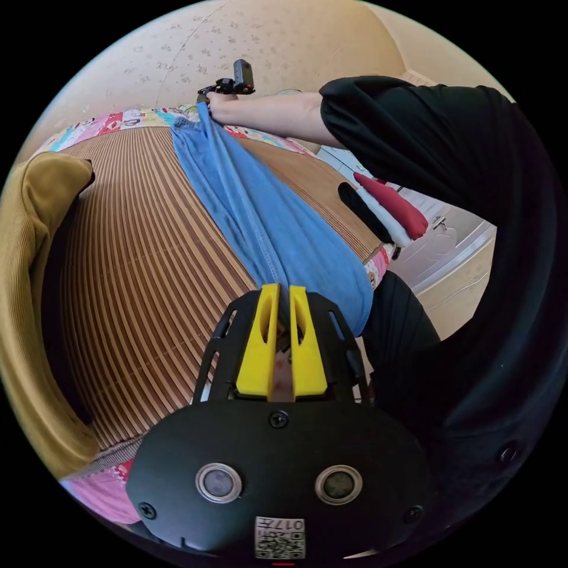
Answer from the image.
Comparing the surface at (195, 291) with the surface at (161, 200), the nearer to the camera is the surface at (195, 291).
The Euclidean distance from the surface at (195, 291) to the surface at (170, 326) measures 46 millimetres.
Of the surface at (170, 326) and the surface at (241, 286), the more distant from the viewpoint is the surface at (241, 286).
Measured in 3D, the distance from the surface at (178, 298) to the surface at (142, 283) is 45 millimetres.
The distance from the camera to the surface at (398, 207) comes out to 579 millimetres.
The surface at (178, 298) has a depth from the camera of 149 millimetres.
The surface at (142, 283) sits 136 millimetres from the camera.
